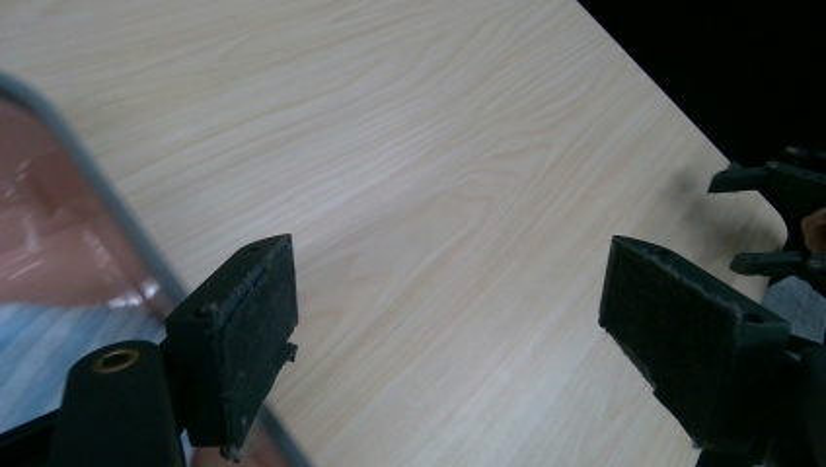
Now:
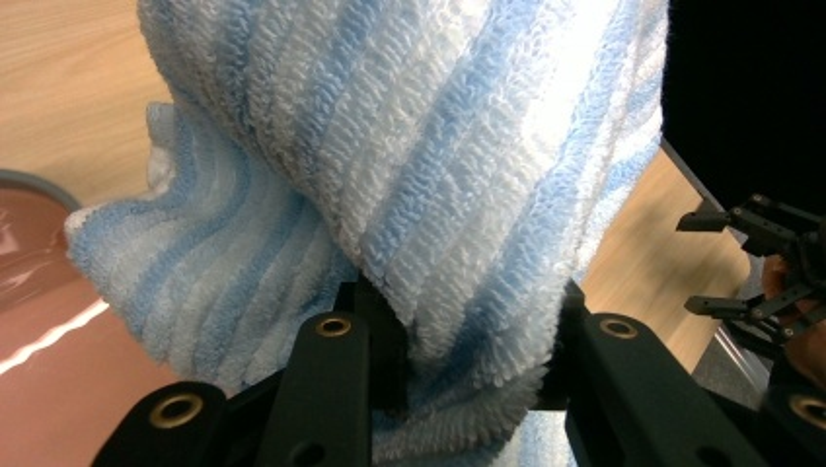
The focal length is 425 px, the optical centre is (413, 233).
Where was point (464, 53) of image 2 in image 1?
out of view
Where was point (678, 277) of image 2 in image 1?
[720, 239]
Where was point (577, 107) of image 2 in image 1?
out of view
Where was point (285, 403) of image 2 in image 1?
on the gripper
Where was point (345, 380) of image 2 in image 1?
on the gripper
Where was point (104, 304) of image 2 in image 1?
hidden
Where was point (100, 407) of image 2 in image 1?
hidden
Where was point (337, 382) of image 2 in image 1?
on the gripper
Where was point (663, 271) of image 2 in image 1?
[702, 235]
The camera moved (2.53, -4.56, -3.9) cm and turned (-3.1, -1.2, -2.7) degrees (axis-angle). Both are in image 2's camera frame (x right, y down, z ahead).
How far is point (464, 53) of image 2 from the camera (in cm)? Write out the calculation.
Same point in image 1: out of view, so can't triangulate
Depth by eye ≈ 6.4 cm
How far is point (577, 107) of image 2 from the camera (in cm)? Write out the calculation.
Same point in image 1: out of view, so can't triangulate
Depth by eye ≈ 6.9 cm
